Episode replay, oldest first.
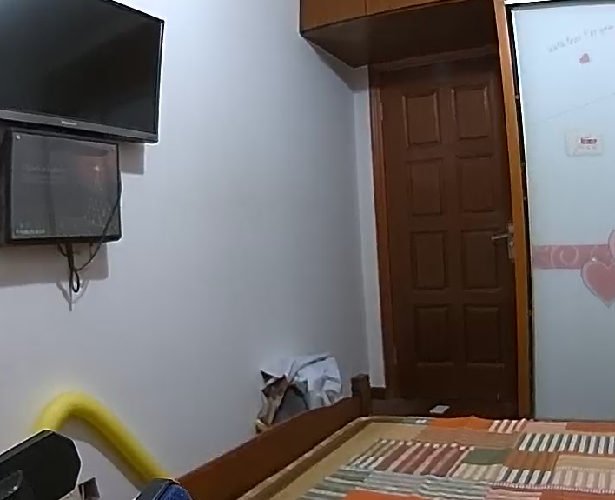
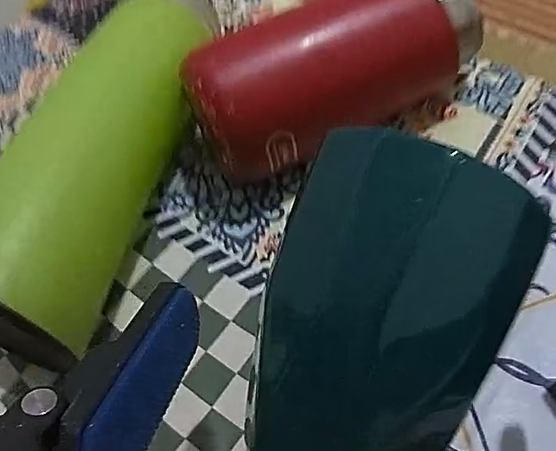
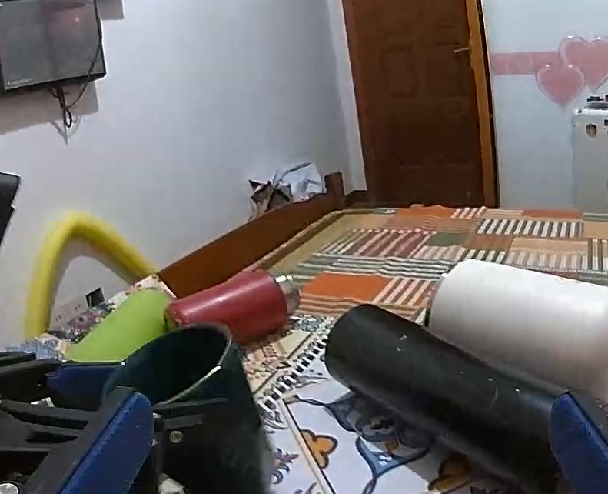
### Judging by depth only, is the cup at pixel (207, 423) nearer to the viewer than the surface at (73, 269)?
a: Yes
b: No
a: Yes

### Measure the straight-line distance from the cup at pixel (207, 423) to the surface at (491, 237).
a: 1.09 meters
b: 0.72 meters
a: 1.09 meters

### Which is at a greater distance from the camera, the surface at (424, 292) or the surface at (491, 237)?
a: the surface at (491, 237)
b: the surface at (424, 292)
a: the surface at (491, 237)

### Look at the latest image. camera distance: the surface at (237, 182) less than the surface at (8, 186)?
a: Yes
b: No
b: No

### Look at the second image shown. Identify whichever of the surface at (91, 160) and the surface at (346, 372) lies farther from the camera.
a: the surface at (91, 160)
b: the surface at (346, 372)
a: the surface at (91, 160)

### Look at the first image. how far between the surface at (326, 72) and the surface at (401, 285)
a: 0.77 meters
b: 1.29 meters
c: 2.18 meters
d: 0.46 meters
b: 1.29 meters

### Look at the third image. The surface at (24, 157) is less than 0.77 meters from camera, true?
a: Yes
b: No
b: No

